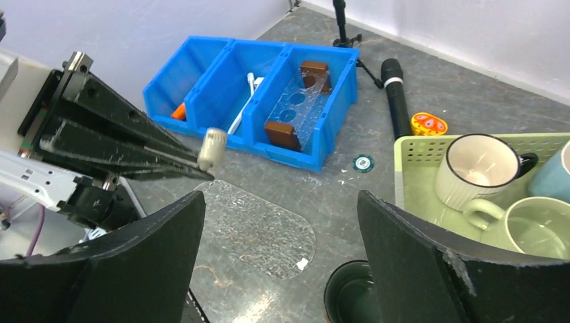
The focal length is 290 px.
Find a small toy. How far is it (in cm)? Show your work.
Location: (428, 126)
Edges: (411, 124), (446, 124)
Size in pixels = 446 − 411 = 35 px
Real size ≈ 5.9 cm
Distance = focal length × real size ÷ size in pixels = 290 × 5.9 ÷ 35 = 48.9 cm
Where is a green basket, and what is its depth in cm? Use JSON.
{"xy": [418, 149], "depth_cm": 47.6}
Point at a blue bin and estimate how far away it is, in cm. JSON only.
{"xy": [208, 85], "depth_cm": 63.6}
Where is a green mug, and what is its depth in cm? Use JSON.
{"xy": [527, 229], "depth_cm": 41.3}
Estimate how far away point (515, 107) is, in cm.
53.2
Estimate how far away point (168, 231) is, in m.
0.101
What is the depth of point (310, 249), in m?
0.492
